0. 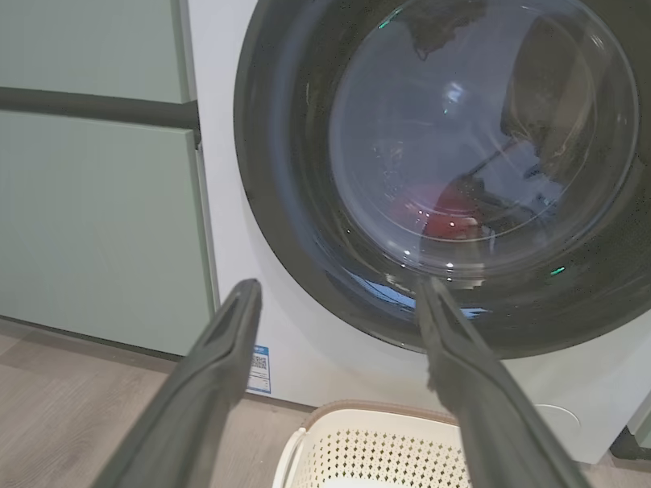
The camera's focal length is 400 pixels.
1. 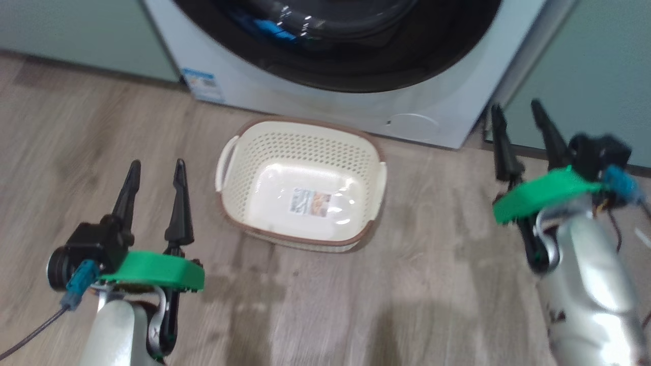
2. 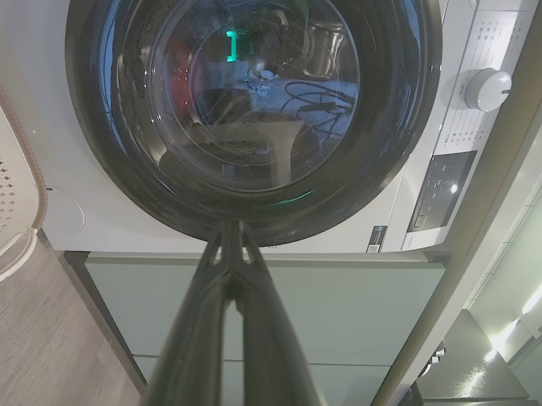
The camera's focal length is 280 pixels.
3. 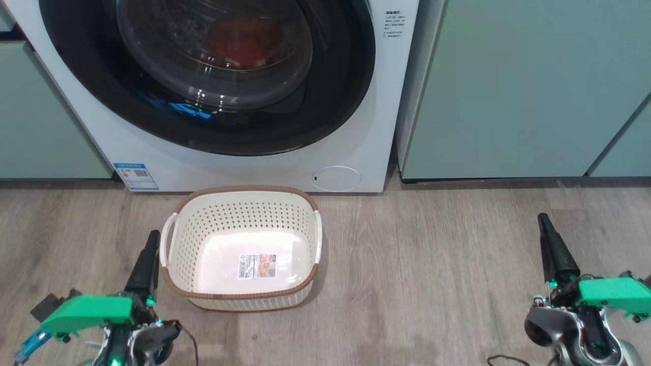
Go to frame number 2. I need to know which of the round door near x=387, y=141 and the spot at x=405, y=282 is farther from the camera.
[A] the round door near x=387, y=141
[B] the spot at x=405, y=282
[B] the spot at x=405, y=282
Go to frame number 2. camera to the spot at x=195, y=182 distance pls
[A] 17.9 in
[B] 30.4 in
[A] 17.9 in
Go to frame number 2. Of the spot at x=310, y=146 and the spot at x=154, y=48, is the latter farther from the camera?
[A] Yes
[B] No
[B] No
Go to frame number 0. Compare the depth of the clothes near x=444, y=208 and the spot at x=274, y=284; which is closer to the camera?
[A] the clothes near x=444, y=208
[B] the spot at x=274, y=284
[A] the clothes near x=444, y=208
